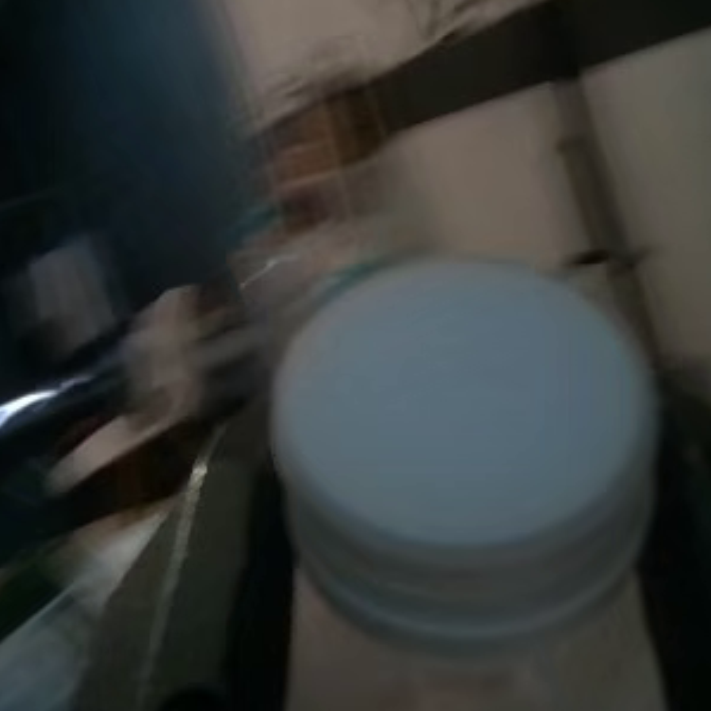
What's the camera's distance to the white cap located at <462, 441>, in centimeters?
8.1 cm
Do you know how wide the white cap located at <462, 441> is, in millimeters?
33 mm
